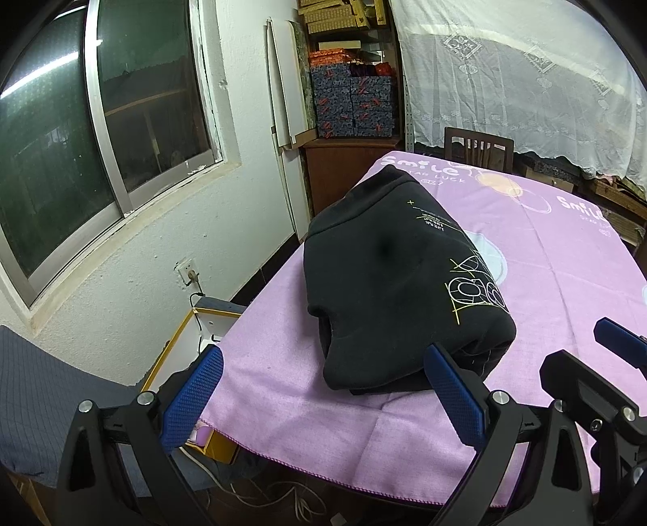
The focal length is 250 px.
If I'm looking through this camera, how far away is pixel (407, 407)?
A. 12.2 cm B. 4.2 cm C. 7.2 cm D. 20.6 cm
D
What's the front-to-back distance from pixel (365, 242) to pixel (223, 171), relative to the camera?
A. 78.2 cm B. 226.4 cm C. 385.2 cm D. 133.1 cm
A
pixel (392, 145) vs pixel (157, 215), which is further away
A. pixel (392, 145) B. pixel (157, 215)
A
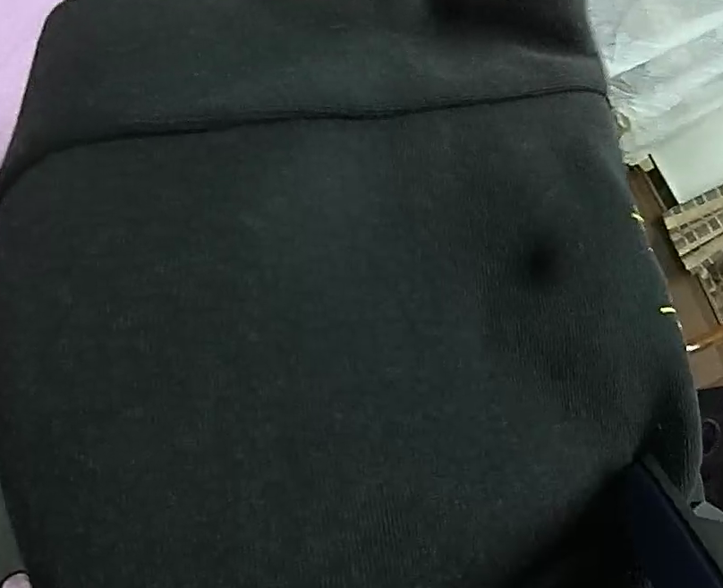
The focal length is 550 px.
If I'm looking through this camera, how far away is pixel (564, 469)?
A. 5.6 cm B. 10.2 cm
B
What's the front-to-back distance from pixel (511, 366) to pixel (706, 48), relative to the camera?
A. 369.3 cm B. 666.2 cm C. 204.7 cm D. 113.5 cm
D
